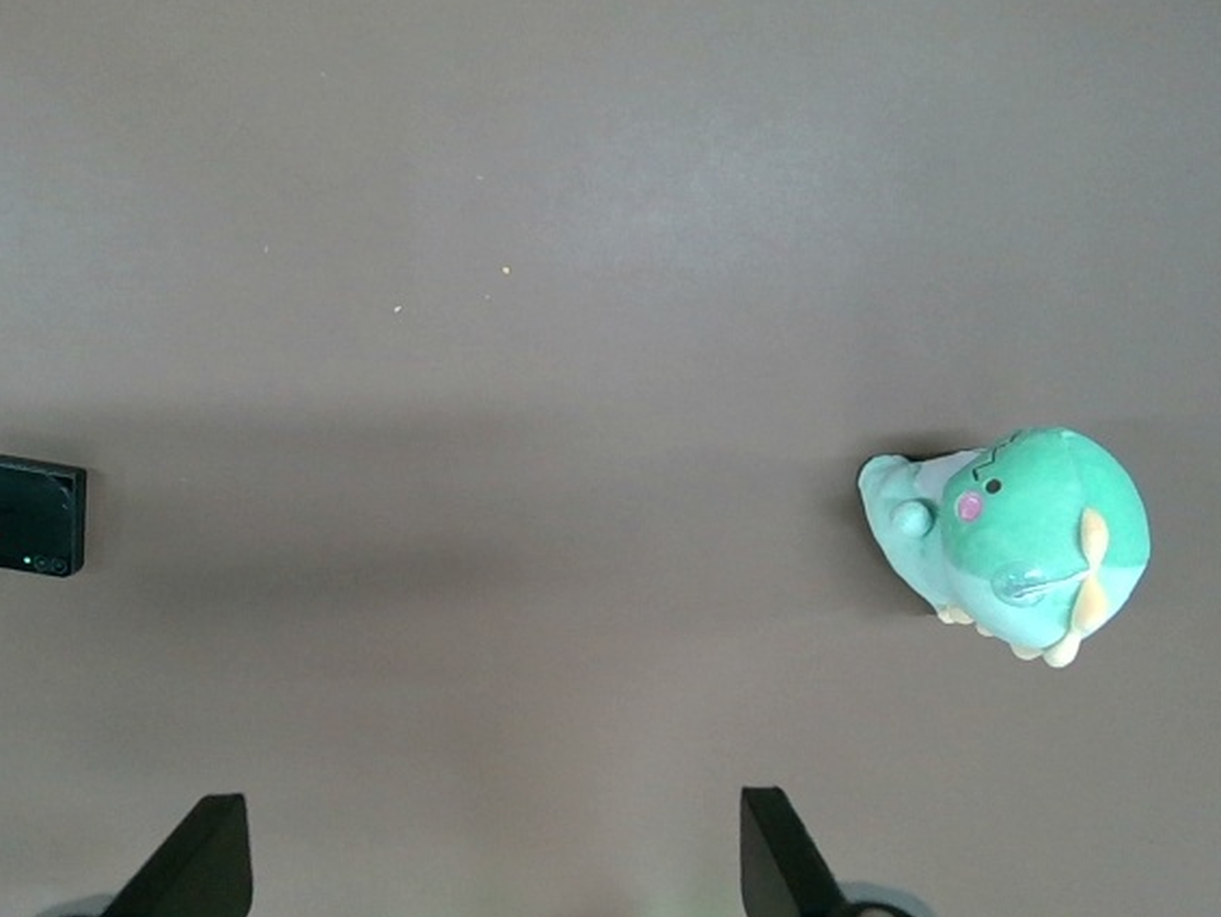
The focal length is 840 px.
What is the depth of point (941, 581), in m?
0.529
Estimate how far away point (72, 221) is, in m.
0.574
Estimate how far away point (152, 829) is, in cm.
69.3
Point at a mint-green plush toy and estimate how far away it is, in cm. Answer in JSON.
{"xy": [1023, 531], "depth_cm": 44.2}
